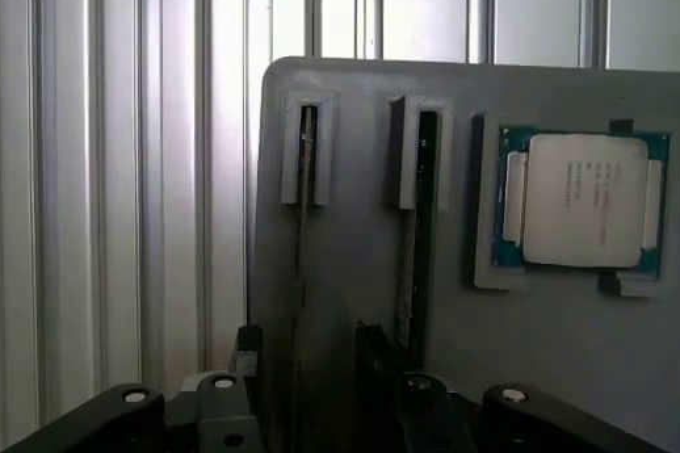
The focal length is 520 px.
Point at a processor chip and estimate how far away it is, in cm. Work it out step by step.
Pixel: (587, 180)
Endpoints: (581, 267), (589, 135)
Size in pixels = sqrt((589 - 581)^2 + (267 - 135)^2) = 132 px
Physical size ≈ 4.2 cm
Distance from the camera = focal length * physical size / size in pixels = 520 * 4.2 / 132 = 16.5 cm
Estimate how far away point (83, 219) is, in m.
0.20
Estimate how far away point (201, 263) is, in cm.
19.4
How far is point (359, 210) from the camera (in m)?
0.18
